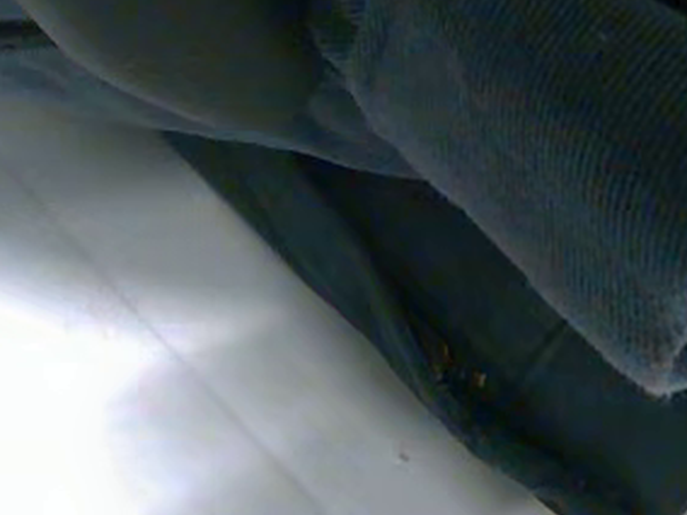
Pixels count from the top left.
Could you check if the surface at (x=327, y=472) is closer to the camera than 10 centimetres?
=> no
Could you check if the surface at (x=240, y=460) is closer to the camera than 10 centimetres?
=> no
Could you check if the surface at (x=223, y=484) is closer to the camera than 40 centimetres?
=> yes
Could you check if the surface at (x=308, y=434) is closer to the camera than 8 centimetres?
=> no
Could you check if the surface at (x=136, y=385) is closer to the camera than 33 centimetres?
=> yes
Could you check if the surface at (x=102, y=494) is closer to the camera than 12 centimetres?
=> no
